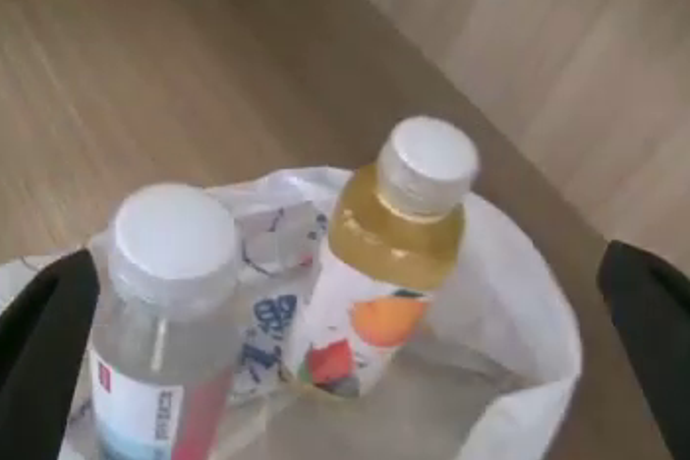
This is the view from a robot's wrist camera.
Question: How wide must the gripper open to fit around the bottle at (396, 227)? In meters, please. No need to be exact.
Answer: Maybe 0.06 meters.

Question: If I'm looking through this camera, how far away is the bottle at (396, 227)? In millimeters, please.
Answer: It's roughly 274 millimeters from the lens.

